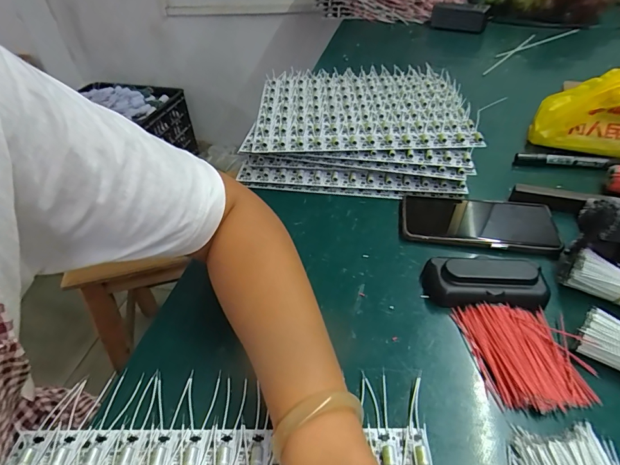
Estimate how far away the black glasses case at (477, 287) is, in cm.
35.4
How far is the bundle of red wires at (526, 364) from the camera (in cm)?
31.3
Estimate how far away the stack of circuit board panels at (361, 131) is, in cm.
57.9
